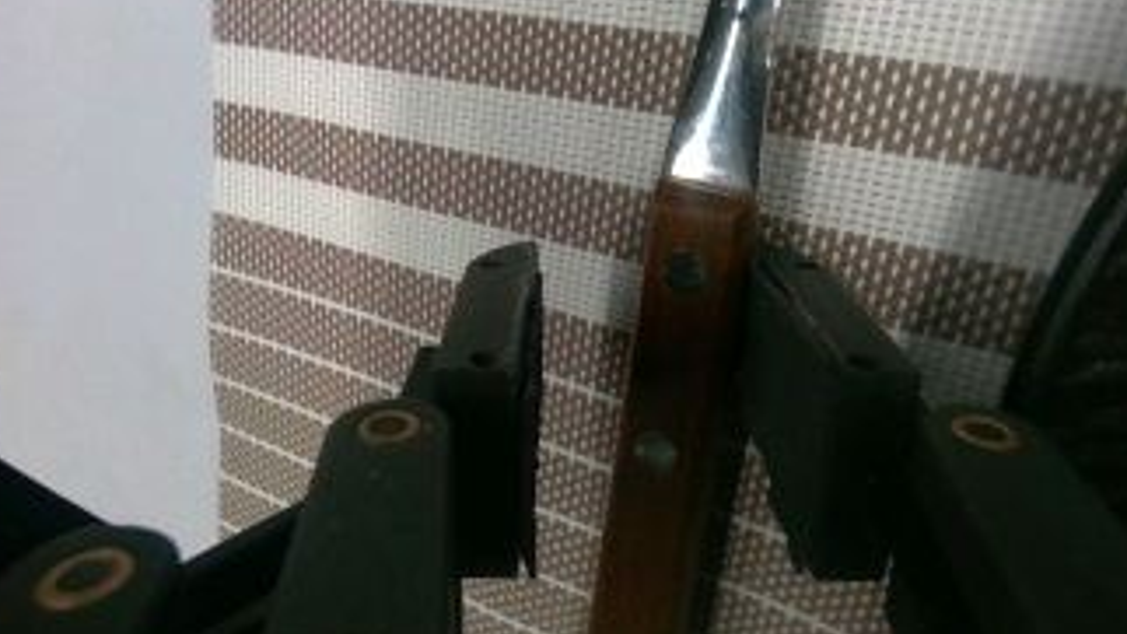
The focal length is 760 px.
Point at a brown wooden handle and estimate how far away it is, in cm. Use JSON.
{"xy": [680, 397], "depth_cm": 9.1}
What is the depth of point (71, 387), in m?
0.207
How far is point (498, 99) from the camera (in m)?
0.124
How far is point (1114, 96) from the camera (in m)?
0.086
